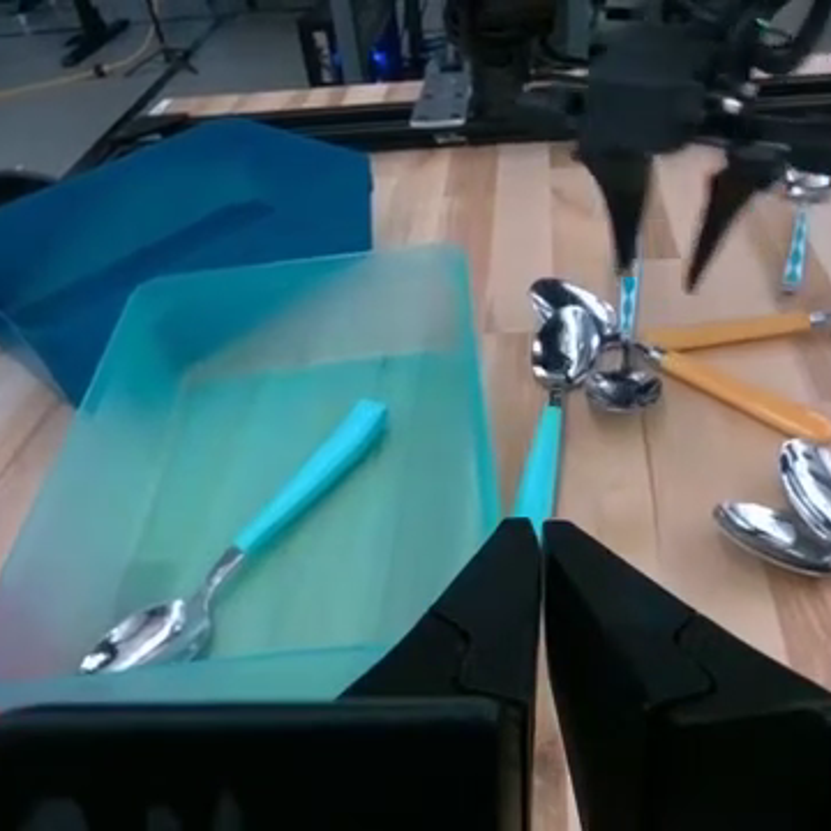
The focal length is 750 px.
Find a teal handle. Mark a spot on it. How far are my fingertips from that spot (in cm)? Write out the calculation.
Where the fingertips would meet: at (536, 553), depth ≈ 11.0 cm
Teal handle: at (349, 442), depth ≈ 38.6 cm
Ahead = object depth − fingertip depth = 38.6 − 11.0 = 27.6 cm
Right of the fingertips ≈ -7.1 cm
Down from the fingertips ≈ -0.9 cm
Distance = √(ahead² + right² + down²) = √(27.6² + (-7.1)² + (-0.9)²) = 28.5 cm
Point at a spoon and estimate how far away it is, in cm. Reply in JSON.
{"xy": [165, 635], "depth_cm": 30.7}
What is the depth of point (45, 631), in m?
0.286
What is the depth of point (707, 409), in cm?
39.8
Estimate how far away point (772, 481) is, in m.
0.359
